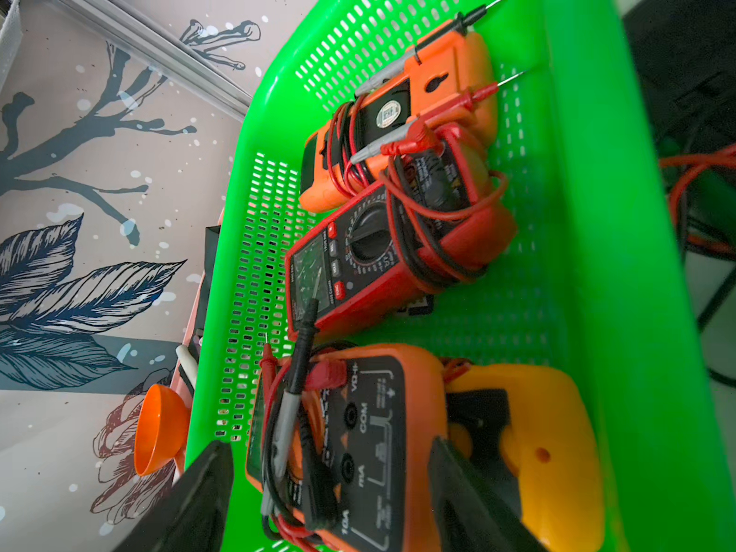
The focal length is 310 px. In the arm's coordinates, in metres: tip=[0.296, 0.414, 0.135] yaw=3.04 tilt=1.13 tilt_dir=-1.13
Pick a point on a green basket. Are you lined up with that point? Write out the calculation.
Green basket: at (606, 309)
Going straight down, the gripper lands at: (392, 450)
Gap right in the picture ≈ 0.071 m
Gap up in the picture ≈ 0.033 m
Picture right, in the arm's axes = (cos(yaw), sin(yaw)) = (cos(3.04), sin(3.04)) = (-0.995, 0.101)
Picture up, in the arm's axes = (-sin(yaw), cos(yaw)) = (-0.101, -0.995)
Move = gap right * picture right + gap up * picture up = 0.071 * (-0.995, 0.101) + 0.033 * (-0.101, -0.995) = (-0.074, -0.026) m
New position = tip + move = (0.296, 0.414) + (-0.074, -0.026) = (0.222, 0.388) m
Length of the move = sqrt((-0.074)^2 + (-0.026)^2) = 0.078 m
Lined up (within 0.02 m)? 0.078 >= 0.02, so no
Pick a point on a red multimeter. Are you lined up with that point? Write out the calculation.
Red multimeter: at (370, 282)
Going straight down, the gripper lands at: (392, 450)
Gap right in the picture ≈ -0.036 m
Gap up in the picture ≈ 0.084 m
Picture right, in the arm's axes = (cos(yaw), sin(yaw)) = (cos(3.04), sin(3.04)) = (-0.995, 0.101)
Picture up, in the arm's axes = (-sin(yaw), cos(yaw)) = (-0.101, -0.995)
Move = gap right * picture right + gap up * picture up = -0.036 * (-0.995, 0.101) + 0.084 * (-0.101, -0.995) = (0.027, -0.087) m
New position = tip + move = (0.296, 0.414) + (0.027, -0.087) = (0.323, 0.327) m
Length of the move = sqrt(0.027^2 + (-0.087)^2) = 0.091 m
Lined up (within 0.02 m)? 0.091 >= 0.02, so no
